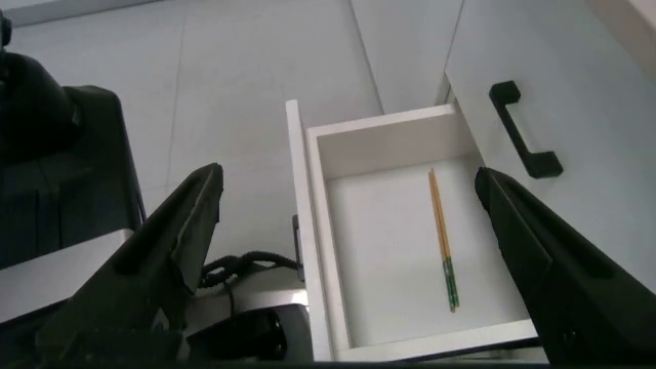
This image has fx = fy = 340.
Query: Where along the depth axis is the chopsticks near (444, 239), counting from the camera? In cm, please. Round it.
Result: approximately 53 centimeters
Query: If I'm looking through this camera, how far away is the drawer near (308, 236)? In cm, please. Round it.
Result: approximately 39 centimeters
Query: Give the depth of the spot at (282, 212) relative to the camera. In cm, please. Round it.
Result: approximately 101 centimeters
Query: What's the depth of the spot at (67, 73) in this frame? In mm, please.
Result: approximately 1492 millimeters
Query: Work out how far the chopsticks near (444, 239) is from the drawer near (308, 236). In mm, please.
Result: approximately 251 millimeters
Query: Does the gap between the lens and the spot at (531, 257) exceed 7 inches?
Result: no
